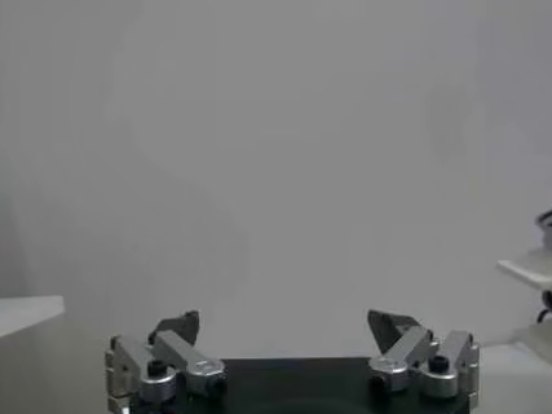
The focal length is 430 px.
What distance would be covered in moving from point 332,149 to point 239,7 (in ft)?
0.844

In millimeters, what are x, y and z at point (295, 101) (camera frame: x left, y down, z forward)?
(-28, -159, 656)

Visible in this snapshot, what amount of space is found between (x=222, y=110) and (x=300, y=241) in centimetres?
23.6

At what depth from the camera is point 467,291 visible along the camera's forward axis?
25.90 inches

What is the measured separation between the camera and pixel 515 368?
55.5 cm

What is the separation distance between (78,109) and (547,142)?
720 millimetres

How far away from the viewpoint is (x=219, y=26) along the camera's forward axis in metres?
0.657

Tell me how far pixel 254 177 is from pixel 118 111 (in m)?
0.242

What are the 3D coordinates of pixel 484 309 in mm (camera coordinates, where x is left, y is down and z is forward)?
(-317, 157, 658)

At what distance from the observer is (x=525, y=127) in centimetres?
63.9

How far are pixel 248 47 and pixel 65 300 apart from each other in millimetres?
513

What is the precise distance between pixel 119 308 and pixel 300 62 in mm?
490

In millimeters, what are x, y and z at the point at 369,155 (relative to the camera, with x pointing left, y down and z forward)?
(-140, -76, 654)

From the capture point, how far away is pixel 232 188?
67.0 centimetres

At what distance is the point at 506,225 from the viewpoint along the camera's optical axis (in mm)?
649

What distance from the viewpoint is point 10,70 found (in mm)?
684

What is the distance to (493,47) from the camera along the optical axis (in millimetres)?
634

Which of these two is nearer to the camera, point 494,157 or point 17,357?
point 494,157

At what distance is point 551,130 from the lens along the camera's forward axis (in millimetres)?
637

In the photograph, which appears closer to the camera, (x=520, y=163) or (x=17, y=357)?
(x=520, y=163)
